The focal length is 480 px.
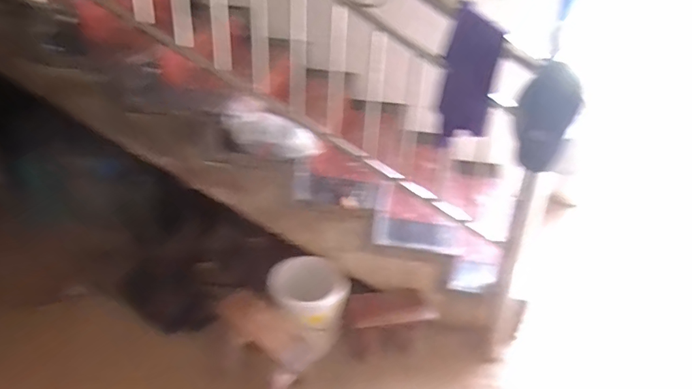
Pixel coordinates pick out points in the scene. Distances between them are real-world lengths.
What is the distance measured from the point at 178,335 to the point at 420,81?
4.048ft

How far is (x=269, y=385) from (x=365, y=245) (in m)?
0.570

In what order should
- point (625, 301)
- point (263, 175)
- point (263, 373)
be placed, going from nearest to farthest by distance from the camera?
point (263, 373), point (263, 175), point (625, 301)

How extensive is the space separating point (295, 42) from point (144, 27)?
20.99 inches

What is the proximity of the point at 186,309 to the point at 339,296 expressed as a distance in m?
0.735

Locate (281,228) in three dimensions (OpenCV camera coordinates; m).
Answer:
(-0.239, 0.124, 1.760)

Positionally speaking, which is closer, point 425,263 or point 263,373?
point 263,373

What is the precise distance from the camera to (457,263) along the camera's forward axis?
68.73 inches

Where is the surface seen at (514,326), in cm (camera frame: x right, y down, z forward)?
(61.7, 48.3, 175.4)

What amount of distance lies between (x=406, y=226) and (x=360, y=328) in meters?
0.402

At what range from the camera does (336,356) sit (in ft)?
5.438

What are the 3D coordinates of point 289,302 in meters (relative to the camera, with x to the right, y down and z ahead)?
(-0.198, 0.380, 1.679)

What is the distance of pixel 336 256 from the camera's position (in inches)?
68.94

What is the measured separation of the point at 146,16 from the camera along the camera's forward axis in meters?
1.605

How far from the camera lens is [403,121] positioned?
1.678 meters

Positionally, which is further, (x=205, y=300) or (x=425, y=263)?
(x=205, y=300)

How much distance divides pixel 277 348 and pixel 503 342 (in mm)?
817

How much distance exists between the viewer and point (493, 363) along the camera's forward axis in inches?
66.57

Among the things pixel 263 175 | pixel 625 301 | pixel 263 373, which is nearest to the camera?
pixel 263 373

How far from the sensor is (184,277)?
6.557 ft

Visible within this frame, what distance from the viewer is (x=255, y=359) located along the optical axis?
1.599 meters

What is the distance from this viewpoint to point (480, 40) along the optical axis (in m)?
1.404
